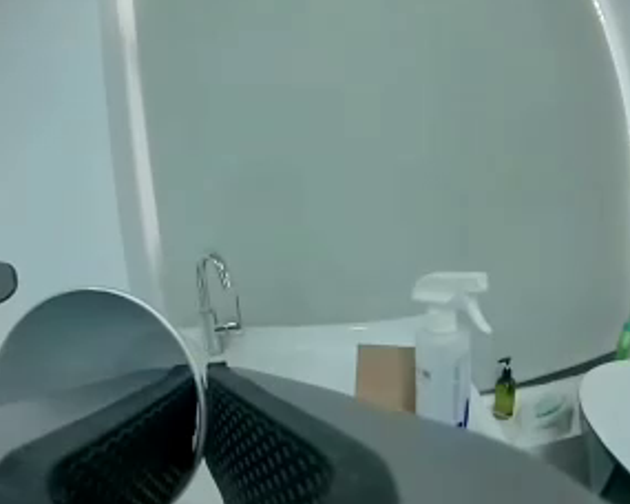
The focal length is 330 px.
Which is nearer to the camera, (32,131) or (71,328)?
(71,328)

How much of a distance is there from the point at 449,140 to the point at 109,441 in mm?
1024

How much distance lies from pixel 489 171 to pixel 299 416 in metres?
1.022

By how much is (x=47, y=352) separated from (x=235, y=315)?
2.352 ft

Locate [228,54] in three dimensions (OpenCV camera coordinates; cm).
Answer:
(-23.8, -61.6, 90.1)

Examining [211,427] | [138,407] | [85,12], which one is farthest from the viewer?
[85,12]

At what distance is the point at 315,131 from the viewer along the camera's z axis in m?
0.928

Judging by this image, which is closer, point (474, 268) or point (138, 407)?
point (138, 407)

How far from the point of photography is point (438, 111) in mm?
915

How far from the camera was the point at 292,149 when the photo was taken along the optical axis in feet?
3.077

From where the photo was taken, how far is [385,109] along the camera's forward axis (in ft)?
3.010

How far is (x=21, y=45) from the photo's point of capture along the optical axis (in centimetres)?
74.9

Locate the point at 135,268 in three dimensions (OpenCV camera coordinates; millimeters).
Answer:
(-518, 62, 886)

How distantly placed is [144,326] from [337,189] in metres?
0.865

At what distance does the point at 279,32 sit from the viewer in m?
0.888

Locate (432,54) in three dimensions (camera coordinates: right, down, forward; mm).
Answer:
(368, -546, 891)

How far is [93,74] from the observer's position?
29.88 inches

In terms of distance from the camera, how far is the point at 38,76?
0.763 m

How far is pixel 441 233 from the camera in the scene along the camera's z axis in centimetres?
96.0

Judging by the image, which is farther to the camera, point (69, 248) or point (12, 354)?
point (69, 248)

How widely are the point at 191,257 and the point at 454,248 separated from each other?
30.29 inches

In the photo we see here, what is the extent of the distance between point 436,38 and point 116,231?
42.87 inches

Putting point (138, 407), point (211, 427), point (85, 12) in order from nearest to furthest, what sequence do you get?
point (138, 407) → point (211, 427) → point (85, 12)
